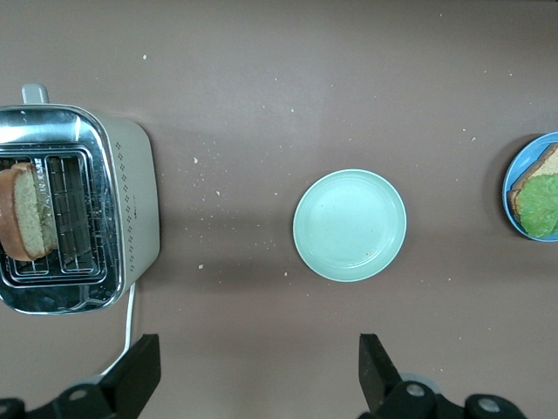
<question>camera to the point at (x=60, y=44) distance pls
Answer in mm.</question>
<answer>520 mm</answer>
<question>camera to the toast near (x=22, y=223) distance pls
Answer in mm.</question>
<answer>346 mm</answer>
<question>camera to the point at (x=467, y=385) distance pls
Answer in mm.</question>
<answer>681 mm</answer>
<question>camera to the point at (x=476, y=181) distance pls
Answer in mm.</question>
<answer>605 mm</answer>
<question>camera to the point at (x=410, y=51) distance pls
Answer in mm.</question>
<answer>558 mm</answer>
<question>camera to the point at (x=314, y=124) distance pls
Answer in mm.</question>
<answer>570 mm</answer>
